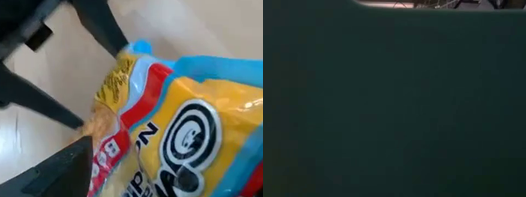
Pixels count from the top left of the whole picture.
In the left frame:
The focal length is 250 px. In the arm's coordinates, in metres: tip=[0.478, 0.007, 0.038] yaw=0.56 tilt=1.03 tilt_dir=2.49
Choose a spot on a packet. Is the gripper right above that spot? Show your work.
Packet: pixel (193, 146)
Spot straight below the gripper: (155, 149)
Error right in the picture ≈ 0.022 m
Error up in the picture ≈ -0.012 m
Picture right, in the arm's axes = (cos(yaw), sin(yaw)) = (cos(0.56), sin(0.56)) = (0.847, 0.531)
Picture up, in the arm's axes = (-sin(yaw), cos(yaw)) = (-0.531, 0.847)
Move = error right × picture right + error up × picture up = 0.022 × (0.847, 0.531) + (-0.012) × (-0.531, 0.847) = (0.025, 0.002) m
Goal = tip + move = (0.478, 0.007) + (0.025, 0.002) = (0.503, 0.009) m
Distance to move = √(0.025² + 0.002²) = 0.025 m
Lined up (within 0.02 m)? 0.025 ≥ 0.02, so no
